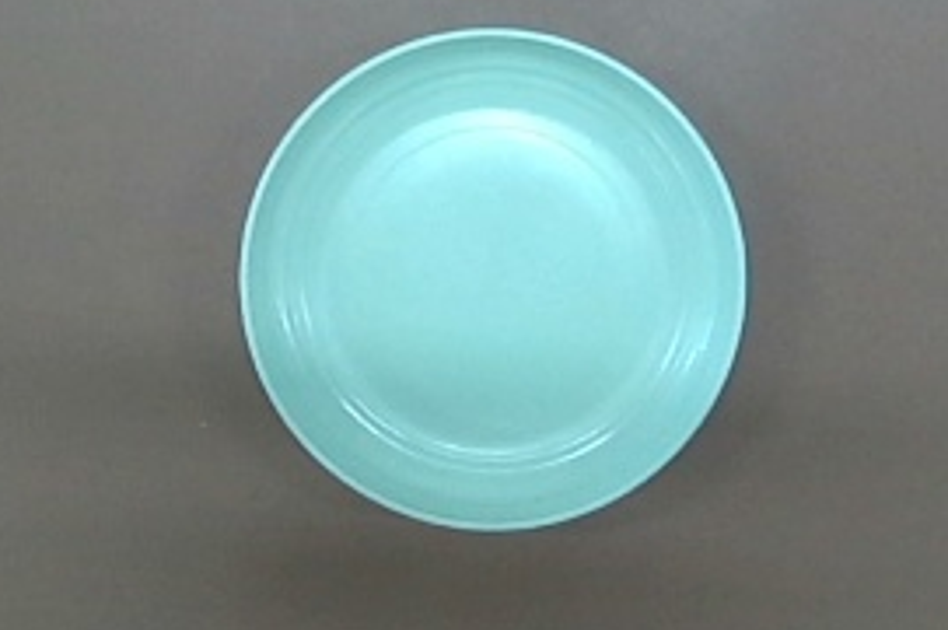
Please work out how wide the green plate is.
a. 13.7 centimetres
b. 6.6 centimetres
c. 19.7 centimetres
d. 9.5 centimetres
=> c
